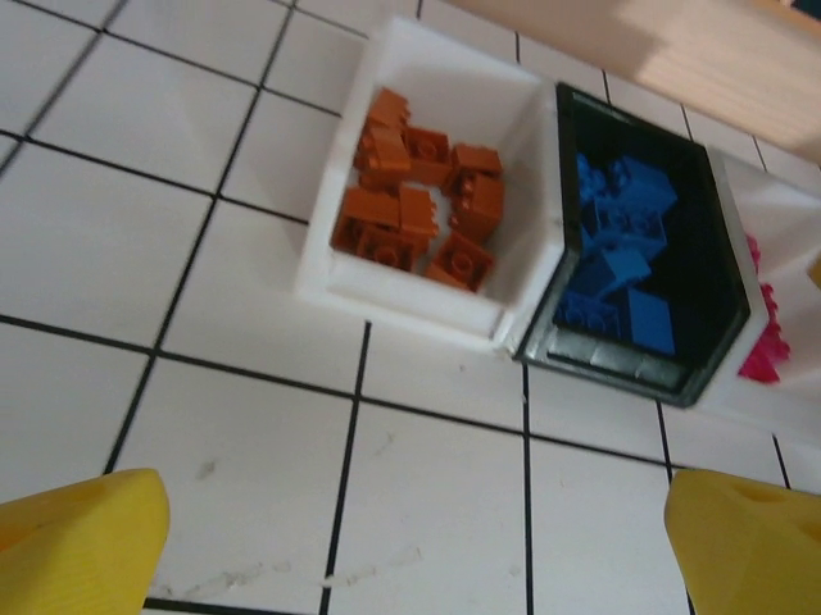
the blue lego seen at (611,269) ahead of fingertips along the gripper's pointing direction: 21 centimetres.
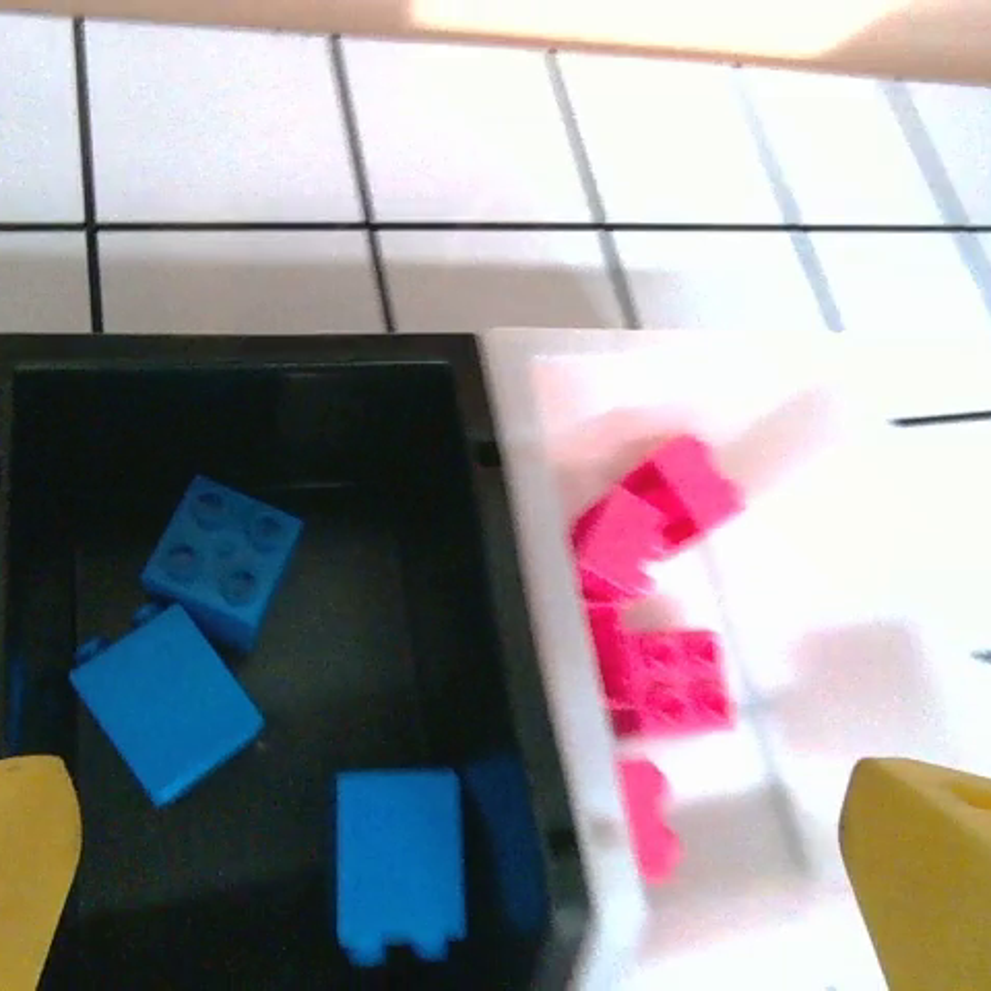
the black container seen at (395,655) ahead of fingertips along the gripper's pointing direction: 14 centimetres.
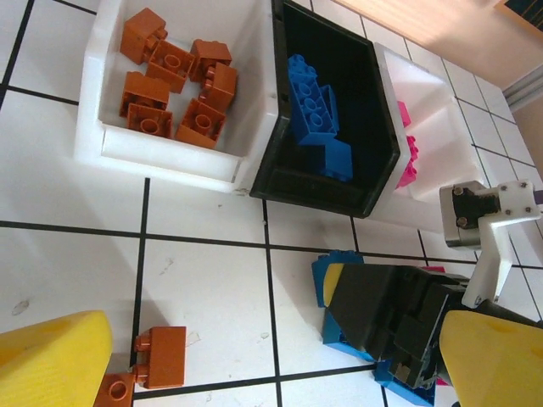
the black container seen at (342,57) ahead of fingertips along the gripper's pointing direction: 31 centimetres.
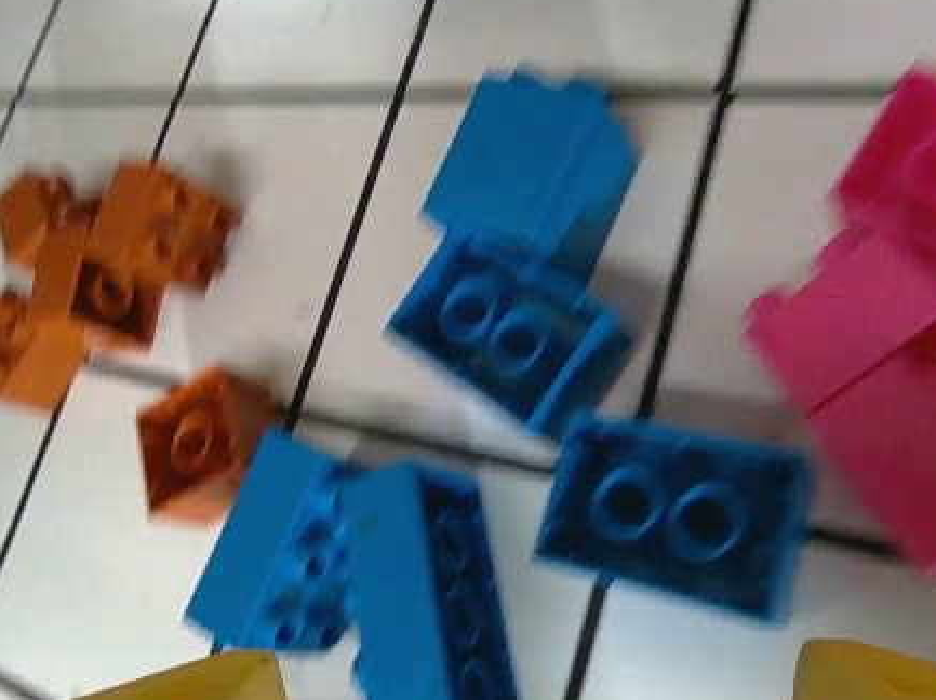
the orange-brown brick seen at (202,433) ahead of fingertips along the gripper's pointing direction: 13 centimetres.
